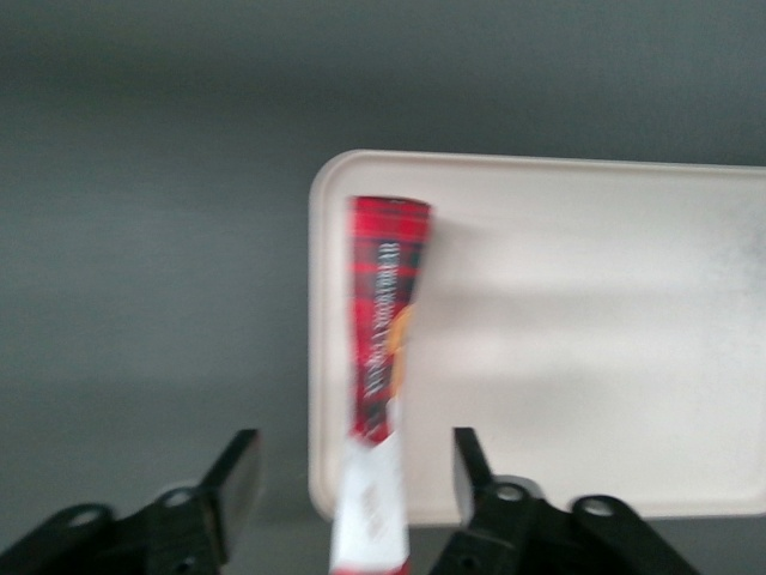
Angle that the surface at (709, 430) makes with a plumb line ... 89 deg
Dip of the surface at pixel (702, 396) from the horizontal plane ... 0 deg
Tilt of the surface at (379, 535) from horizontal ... 7 deg
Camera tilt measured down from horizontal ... 83 deg
